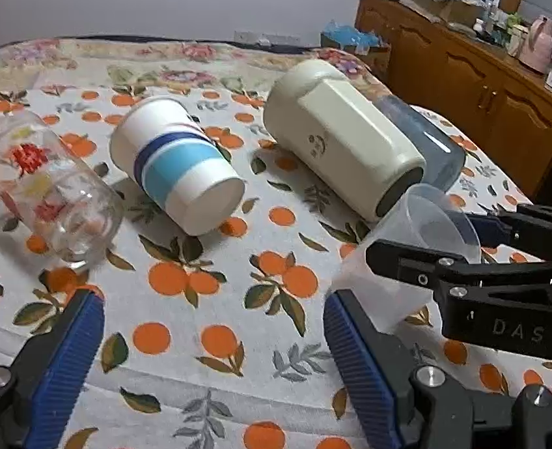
(1) The spot at pixel (547, 161) — depth? Use meters.
Solution: 1.21 m
(2) Depth ordering question: the spot at pixel (546, 170) in front of the spot at pixel (183, 4) relative to the camera? Write 1 for yes and 0 for no.
Solution: 1
(3) In this picture, how far from the camera is the spot at pixel (433, 64)? Use meters.
Solution: 1.69 m
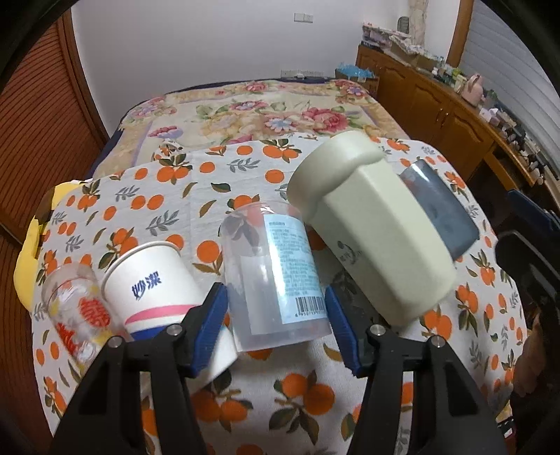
(4) The spot at pixel (421, 239) — depth? Use meters.
Solution: 0.11 m
(5) Depth ordering question: the spot at pixel (139, 151) in front of the spot at pixel (351, 100) relative to the camera? Write 1 for yes and 0 for no.
Solution: 1
(6) In this picture, how far from the camera is the spot at pixel (213, 335)? Use meters.
Solution: 0.09 m
